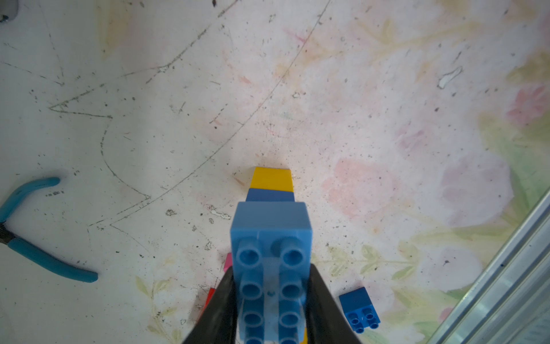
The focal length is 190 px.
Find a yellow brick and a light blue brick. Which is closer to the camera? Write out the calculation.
Yellow brick: at (270, 178), depth ≈ 15.1 cm
Light blue brick: at (270, 227), depth ≈ 7.4 cm
Depths: 7.4 < 15.1
Closer to the camera: light blue brick
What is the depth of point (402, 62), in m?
0.142
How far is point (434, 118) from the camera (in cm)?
15.5
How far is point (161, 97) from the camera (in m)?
0.153
